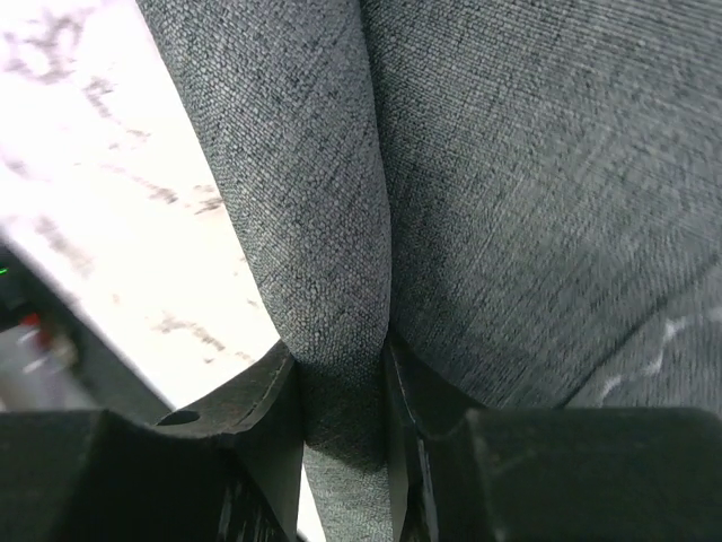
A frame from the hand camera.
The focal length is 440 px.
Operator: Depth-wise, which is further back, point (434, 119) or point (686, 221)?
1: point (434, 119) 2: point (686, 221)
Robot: 1
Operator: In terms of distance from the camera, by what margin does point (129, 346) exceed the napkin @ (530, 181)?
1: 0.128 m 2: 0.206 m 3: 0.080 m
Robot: 2
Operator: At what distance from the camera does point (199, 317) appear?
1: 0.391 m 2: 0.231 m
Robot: 2
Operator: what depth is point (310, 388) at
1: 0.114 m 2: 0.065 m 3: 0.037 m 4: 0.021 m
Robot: 1
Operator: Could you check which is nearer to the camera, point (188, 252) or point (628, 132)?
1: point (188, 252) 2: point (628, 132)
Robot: 2
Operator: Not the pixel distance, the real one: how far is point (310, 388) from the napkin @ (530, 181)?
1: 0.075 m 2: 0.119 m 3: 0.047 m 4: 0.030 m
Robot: 1
